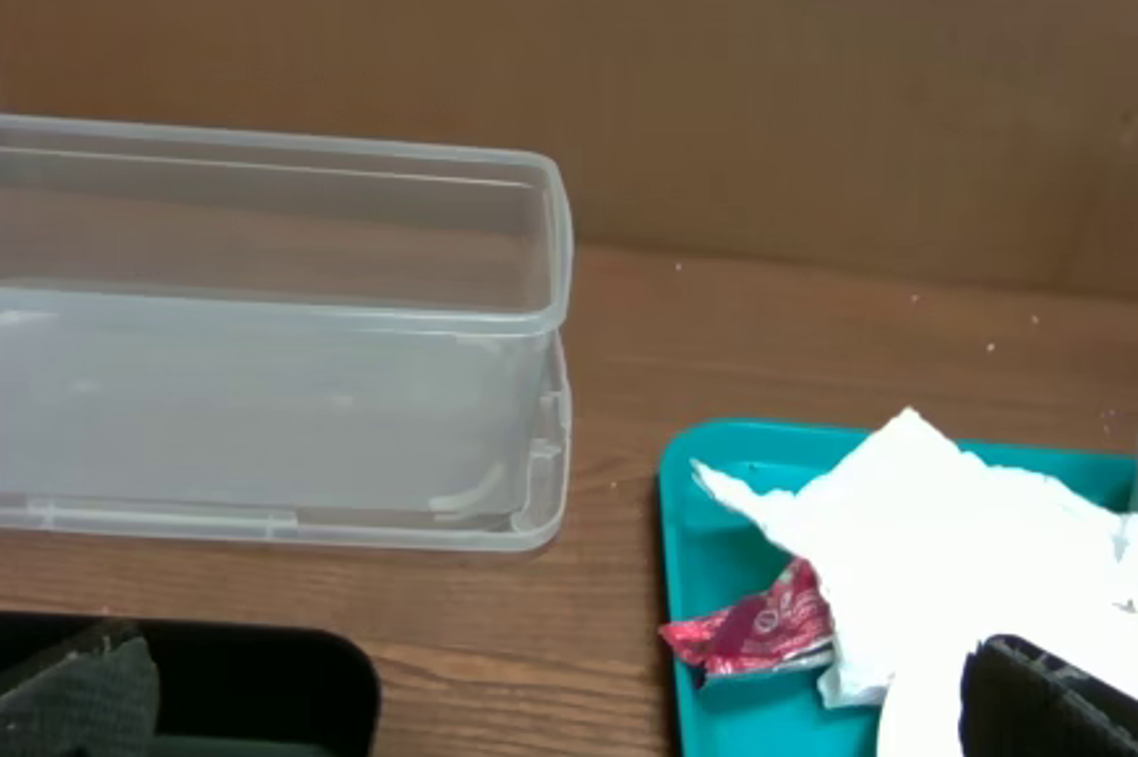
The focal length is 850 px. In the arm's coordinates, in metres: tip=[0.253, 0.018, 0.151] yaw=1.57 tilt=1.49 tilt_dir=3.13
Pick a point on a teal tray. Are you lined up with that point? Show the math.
Teal tray: at (779, 755)
Where the gripper would land, going straight down: below the picture
Gap right in the picture ≈ 0.085 m
Gap up in the picture ≈ 0.103 m
Picture right, in the arm's axes = (cos(yaw), sin(yaw)) = (cos(1.57), sin(1.57)) = (0.001, 1.000)
Picture up, in the arm's axes = (-sin(yaw), cos(yaw)) = (-1.000, 0.001)
Move = gap right * picture right + gap up * picture up = 0.085 * (0.001, 1.000) + 0.103 * (-1.000, 0.001) = (-0.103, 0.085) m
New position = tip + move = (0.253, 0.018) + (-0.103, 0.085) = (0.150, 0.103) m
Distance to move = sqrt((-0.103)^2 + 0.085^2) = 0.134 m
Lined up (within 0.02 m)? 0.134 >= 0.02, so no
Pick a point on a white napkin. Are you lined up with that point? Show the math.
White napkin: at (953, 544)
Where the gripper would land, going straight down: below the picture
Gap right in the picture ≈ 0.168 m
Gap up in the picture ≈ 0.186 m
Picture right, in the arm's axes = (cos(yaw), sin(yaw)) = (cos(1.57), sin(1.57)) = (0.001, 1.000)
Picture up, in the arm's axes = (-sin(yaw), cos(yaw)) = (-1.000, 0.001)
Move = gap right * picture right + gap up * picture up = 0.168 * (0.001, 1.000) + 0.186 * (-1.000, 0.001) = (-0.186, 0.168) m
New position = tip + move = (0.253, 0.018) + (-0.186, 0.168) = (0.067, 0.186) m
Distance to move = sqrt((-0.186)^2 + 0.168^2) = 0.251 m
Lined up (within 0.02 m)? 0.251 >= 0.02, so no
